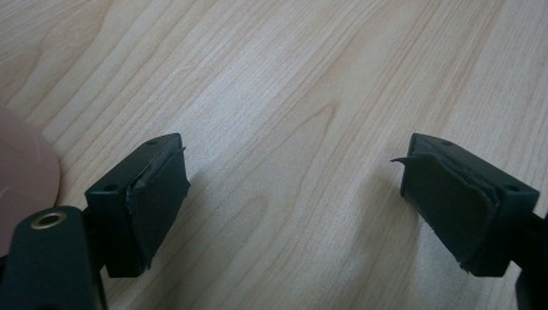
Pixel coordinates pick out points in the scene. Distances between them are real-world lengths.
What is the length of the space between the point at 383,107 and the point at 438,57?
0.042 meters

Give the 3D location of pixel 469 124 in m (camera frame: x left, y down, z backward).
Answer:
(-0.081, -0.013, -0.115)

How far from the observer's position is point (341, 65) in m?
0.127

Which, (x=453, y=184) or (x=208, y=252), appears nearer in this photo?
(x=453, y=184)

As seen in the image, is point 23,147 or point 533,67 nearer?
point 23,147

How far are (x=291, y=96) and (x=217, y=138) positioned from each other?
0.036m

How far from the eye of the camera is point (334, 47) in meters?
0.131

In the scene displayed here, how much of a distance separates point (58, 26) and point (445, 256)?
0.639 ft

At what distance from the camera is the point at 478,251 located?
2.51 inches

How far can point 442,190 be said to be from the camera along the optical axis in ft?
0.242

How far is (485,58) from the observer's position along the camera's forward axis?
0.129m

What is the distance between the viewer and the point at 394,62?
0.128m

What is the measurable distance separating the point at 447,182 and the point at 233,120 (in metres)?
0.077

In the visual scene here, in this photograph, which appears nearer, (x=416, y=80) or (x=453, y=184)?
(x=453, y=184)

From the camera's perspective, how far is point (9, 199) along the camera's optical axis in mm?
77

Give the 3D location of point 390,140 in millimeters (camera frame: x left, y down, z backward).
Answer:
(-46, -6, -111)

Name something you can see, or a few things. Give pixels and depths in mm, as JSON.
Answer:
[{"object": "bin", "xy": [22, 175], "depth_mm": 80}]

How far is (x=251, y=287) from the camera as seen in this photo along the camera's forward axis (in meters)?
0.089
